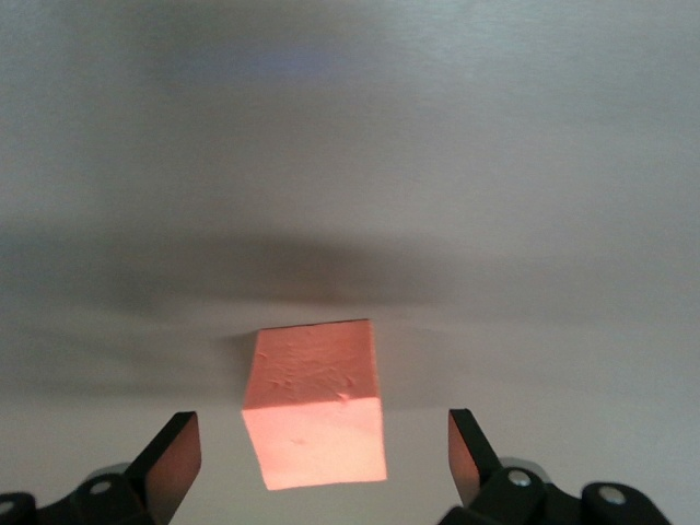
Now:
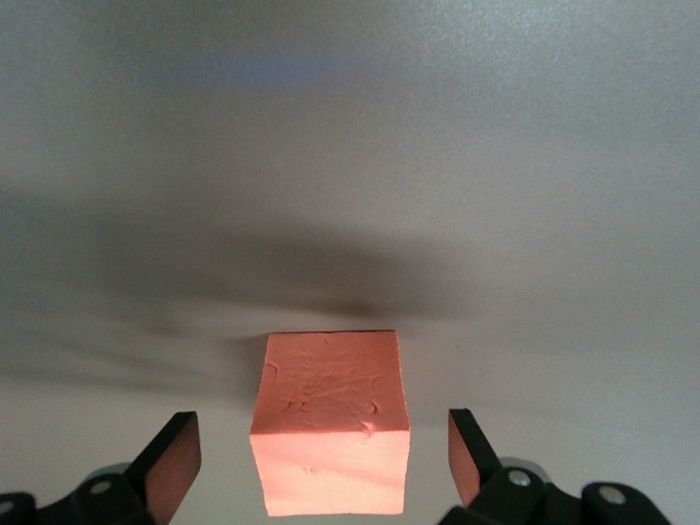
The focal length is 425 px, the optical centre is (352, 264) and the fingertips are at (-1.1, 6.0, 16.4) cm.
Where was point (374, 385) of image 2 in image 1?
[350, 364]
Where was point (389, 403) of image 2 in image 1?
[362, 377]
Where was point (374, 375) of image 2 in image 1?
[350, 356]
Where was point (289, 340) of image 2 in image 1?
[276, 334]
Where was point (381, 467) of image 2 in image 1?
[359, 433]
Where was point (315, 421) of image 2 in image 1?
[298, 396]
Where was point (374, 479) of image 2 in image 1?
[355, 446]
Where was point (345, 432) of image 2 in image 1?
[324, 402]
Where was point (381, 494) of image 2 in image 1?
[364, 461]
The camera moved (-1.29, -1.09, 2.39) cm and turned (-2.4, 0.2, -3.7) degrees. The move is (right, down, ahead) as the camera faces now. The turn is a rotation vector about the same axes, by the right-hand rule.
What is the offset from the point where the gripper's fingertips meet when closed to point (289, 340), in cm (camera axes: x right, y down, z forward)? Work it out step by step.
In image 1: (276, 334)
Lens distortion: small
With the camera's turn undone = (276, 334) rotated by (2.4, -0.2, 3.7) degrees = (271, 311)
Shift in y = 311 - 340 = -29 px
Pixels from centre = 311 - 264 = 47 px
Depth = (focal length * move down - pixels from centre * move ahead) / shift = (425 * (-1.09) - 47 * 2.39) / (-29) = (-463.25 - 112.33) / (-29) = -575.58 / (-29) = 19.8 cm
Right of the camera = (x - centre x) * depth / focal length = (289 - 352) * 19.8 / 425 = -2.9 cm
Down from the camera = (y - centre y) * depth / focal length = (340 - 264) * 19.8 / 425 = 3.5 cm
Offset = (right, down, depth) - fingertips = (-2.9, 3.5, 19.8) - (-1.1, 6.0, 16.4) = (-1.8, -2.5, 3.4) cm
Between the fingers? no
